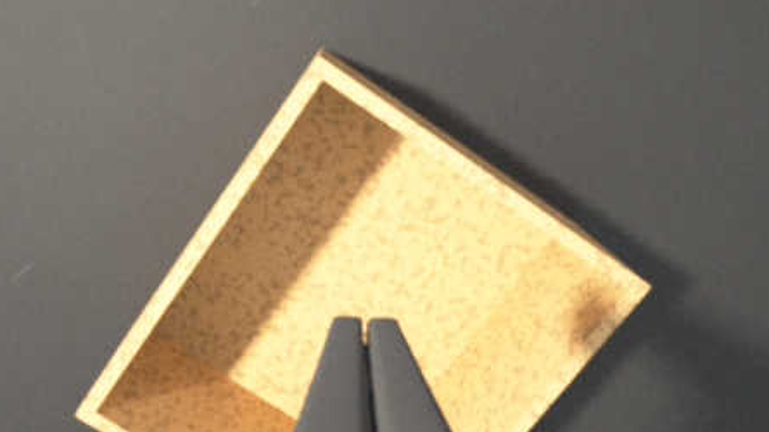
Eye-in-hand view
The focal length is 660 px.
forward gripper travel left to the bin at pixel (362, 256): 18.7cm
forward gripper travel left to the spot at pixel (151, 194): 19.5cm
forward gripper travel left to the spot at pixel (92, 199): 19.5cm
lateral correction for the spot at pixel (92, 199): left
